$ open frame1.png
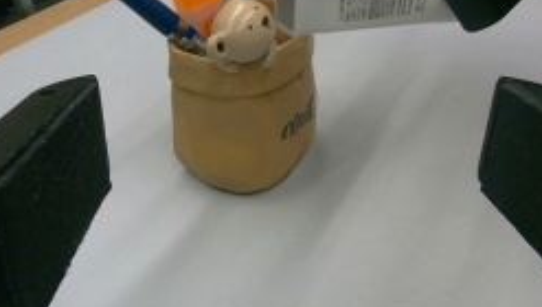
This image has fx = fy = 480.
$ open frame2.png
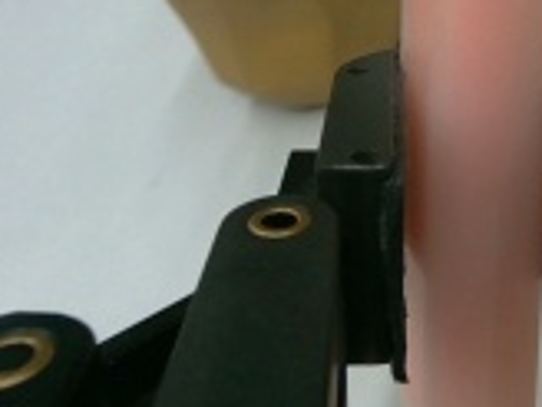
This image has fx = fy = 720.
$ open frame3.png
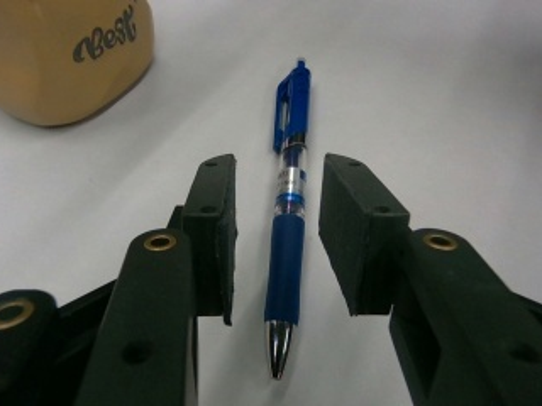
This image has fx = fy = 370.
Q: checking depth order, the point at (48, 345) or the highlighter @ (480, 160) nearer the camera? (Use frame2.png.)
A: The point at (48, 345)
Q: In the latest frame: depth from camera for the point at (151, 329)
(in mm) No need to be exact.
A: ~53 mm
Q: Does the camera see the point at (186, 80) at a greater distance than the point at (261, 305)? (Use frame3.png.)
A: Yes
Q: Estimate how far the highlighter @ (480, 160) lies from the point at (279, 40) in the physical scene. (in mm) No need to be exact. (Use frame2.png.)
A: ~131 mm
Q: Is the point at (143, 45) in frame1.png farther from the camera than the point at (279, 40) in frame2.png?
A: Yes
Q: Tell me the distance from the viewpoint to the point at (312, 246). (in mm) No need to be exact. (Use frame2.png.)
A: ~75 mm
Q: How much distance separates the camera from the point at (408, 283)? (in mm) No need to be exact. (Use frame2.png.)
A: ~101 mm
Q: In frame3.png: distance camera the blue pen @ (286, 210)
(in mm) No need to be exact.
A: ~135 mm
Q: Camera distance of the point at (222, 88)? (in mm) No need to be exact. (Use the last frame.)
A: ~182 mm
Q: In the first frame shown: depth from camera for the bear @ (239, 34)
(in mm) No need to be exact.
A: ~191 mm
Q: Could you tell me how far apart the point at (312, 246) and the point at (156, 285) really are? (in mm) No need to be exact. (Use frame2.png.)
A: ~168 mm
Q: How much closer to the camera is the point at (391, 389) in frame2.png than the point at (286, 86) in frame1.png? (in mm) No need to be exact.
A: 54 mm
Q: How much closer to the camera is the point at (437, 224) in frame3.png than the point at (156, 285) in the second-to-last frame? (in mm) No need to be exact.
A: 89 mm
